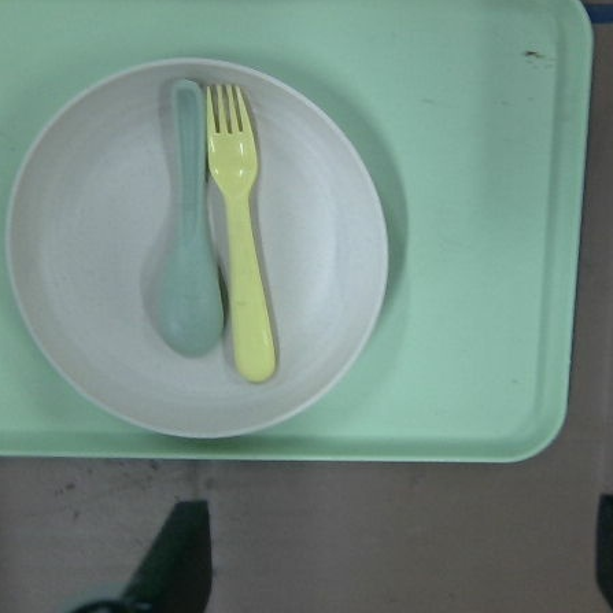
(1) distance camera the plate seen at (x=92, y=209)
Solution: 34.7 cm
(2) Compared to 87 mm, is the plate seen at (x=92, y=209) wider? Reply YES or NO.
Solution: YES
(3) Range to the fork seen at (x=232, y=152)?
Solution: 33.9 cm
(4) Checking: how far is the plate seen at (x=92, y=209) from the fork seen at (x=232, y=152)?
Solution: 8.4 cm
